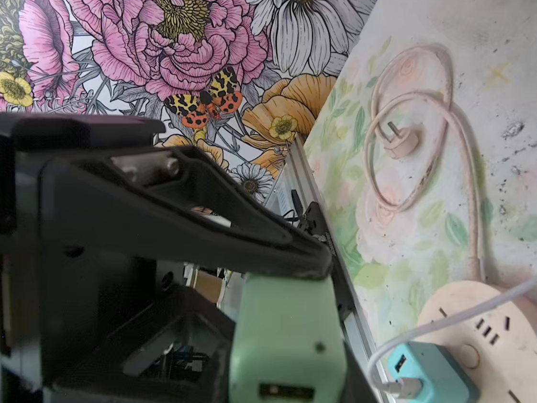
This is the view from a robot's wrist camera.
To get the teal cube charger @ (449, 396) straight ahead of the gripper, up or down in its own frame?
down
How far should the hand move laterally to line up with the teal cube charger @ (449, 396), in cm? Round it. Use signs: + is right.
11
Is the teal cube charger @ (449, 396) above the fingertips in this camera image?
no
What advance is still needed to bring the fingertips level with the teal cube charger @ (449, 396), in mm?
64
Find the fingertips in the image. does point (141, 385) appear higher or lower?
lower
